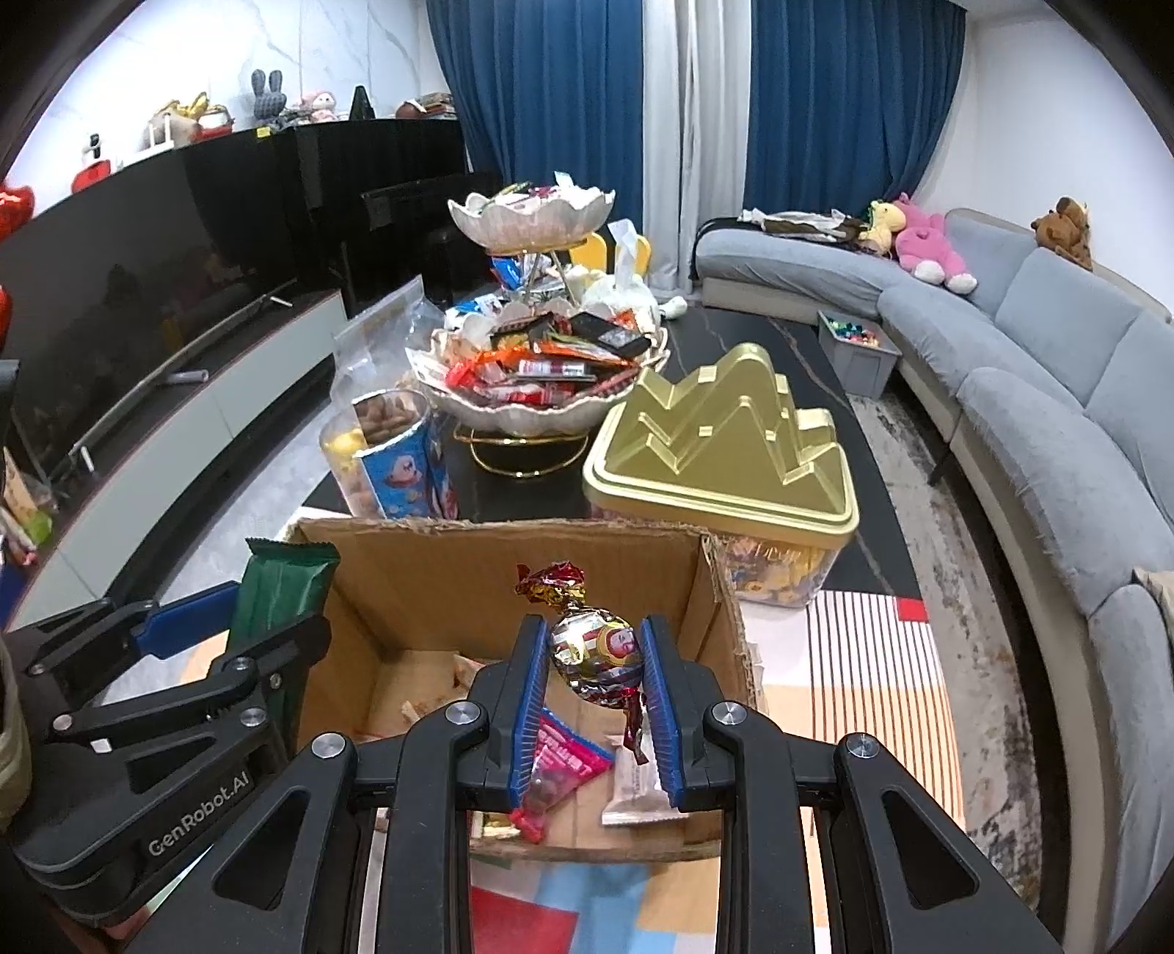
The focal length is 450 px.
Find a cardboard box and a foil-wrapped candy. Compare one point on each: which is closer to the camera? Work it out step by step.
Cardboard box: at (425, 591), depth ≈ 25.7 cm
Foil-wrapped candy: at (596, 657), depth ≈ 11.0 cm
Depths: 11.0 < 25.7
Closer: foil-wrapped candy
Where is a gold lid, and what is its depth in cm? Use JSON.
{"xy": [719, 448], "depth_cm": 29.1}
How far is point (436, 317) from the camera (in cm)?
55.6
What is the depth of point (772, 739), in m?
0.069
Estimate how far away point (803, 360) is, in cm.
71.1
